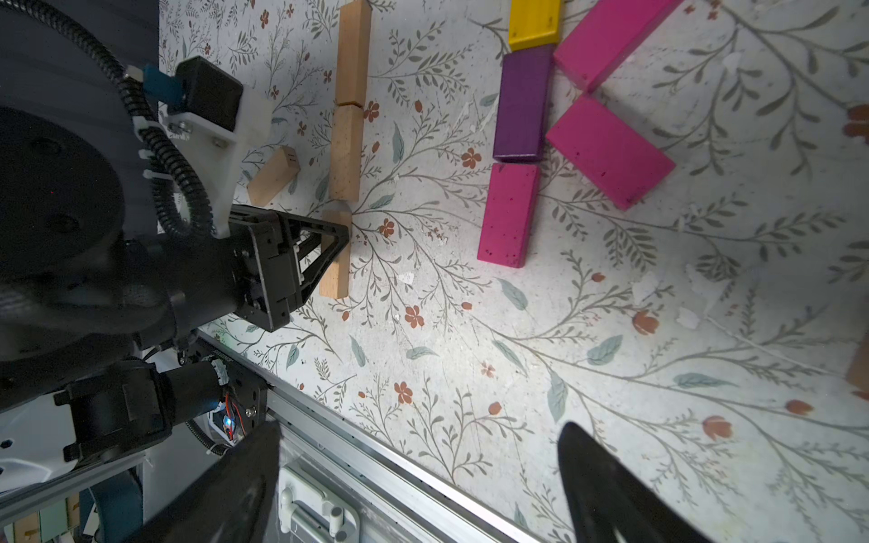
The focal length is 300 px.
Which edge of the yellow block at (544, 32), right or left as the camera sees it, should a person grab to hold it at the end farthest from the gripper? right
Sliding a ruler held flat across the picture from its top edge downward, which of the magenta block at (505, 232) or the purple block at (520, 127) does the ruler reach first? the purple block
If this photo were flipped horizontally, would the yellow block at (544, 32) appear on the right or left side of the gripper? left
